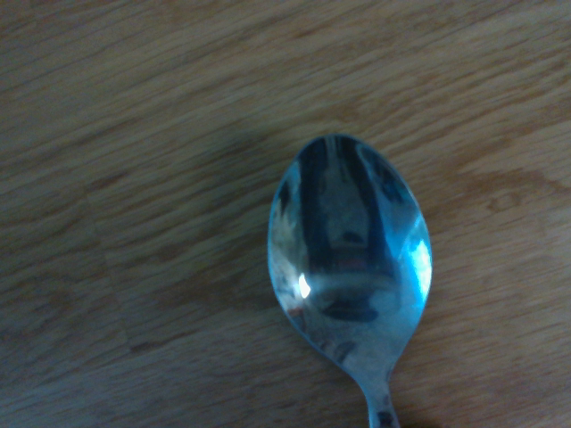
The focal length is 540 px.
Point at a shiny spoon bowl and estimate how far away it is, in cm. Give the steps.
Position in the image: (350, 256)
Edge pixels: (349, 136), (349, 374)
Apparent size = 374 − 136 = 238 px
Real size ≈ 6.1 cm
Depth = focal length × real size / apparent size = 540 × 6.1 / 238 = 13.8 cm
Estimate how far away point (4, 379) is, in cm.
14.9
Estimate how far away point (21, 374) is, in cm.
15.0
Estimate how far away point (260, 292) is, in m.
0.15
